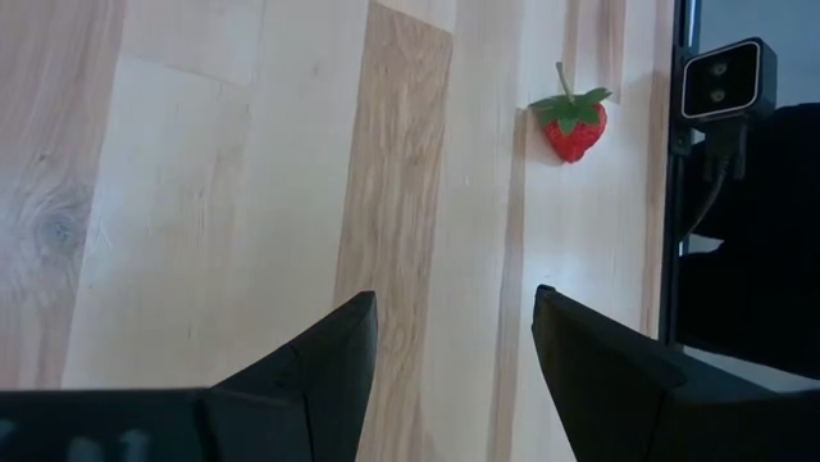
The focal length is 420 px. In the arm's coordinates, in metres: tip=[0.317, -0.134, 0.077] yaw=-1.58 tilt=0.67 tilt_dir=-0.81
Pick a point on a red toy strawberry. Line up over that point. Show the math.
Red toy strawberry: pixel (570, 114)
Spot straight below the gripper: (345, 296)
Gap right in the image ≈ 0.110 m
Gap up in the image ≈ 0.092 m
Image right, in the arm's axes = (cos(yaw), sin(yaw)) = (cos(-1.58), sin(-1.58)) = (-0.009, -1.000)
Image up, in the arm's axes = (-sin(yaw), cos(yaw)) = (1.000, -0.009)
Move = gap right × image right + gap up × image up = 0.110 × (-0.009, -1.000) + 0.092 × (1.000, -0.009) = (0.091, -0.111) m
New position = tip + move = (0.317, -0.134) + (0.091, -0.111) = (0.408, -0.245) m
Distance to move = √(0.091² + (-0.111)²) = 0.144 m
Lined up already (within 0.02 m)? 0.144 ≥ 0.02, so no
